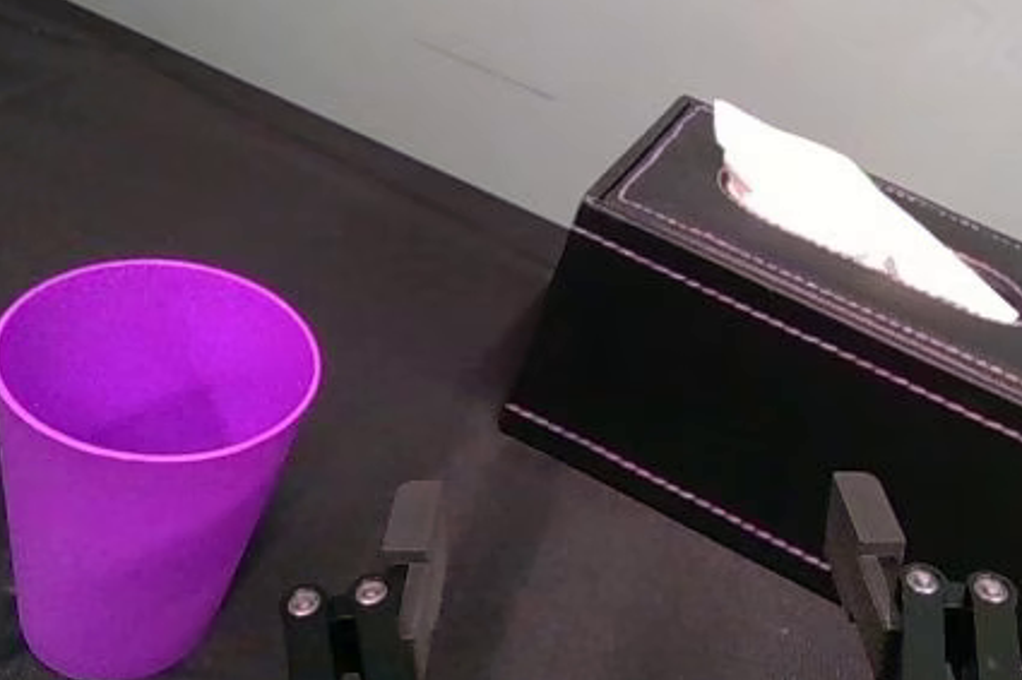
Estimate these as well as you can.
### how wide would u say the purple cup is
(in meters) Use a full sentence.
The width of the purple cup is 0.055 m.

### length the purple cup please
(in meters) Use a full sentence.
The real-world length of the purple cup comes to approximately 0.093 m.

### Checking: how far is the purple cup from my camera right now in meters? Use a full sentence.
In this image, the depth of the purple cup is roughly 0.170 m.

